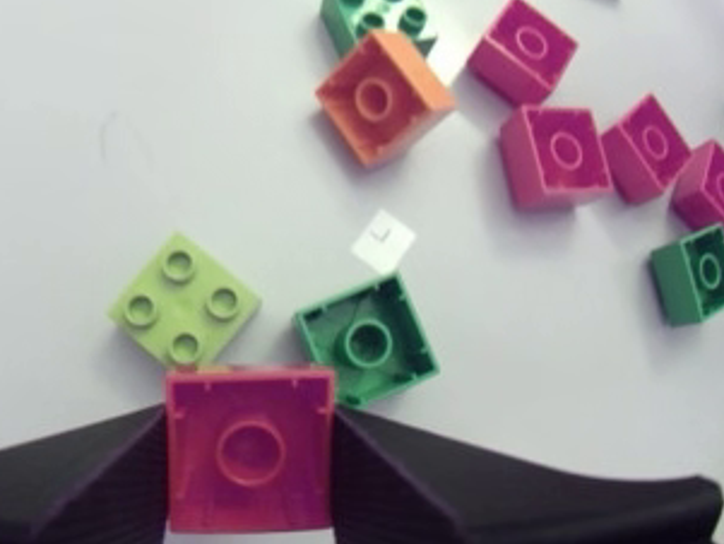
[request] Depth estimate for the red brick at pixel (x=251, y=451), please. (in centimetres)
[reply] 10
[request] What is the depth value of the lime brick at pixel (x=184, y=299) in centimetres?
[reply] 14
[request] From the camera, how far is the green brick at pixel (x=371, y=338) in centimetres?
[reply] 16
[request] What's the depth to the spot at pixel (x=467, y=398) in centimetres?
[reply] 18
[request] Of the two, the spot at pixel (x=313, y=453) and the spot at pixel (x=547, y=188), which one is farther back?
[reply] spot at pixel (x=547, y=188)
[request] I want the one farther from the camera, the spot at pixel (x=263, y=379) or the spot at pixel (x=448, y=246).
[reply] spot at pixel (x=448, y=246)
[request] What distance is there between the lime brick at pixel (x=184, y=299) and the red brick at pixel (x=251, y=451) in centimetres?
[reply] 6
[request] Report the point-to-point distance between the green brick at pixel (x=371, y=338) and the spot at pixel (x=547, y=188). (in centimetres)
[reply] 7
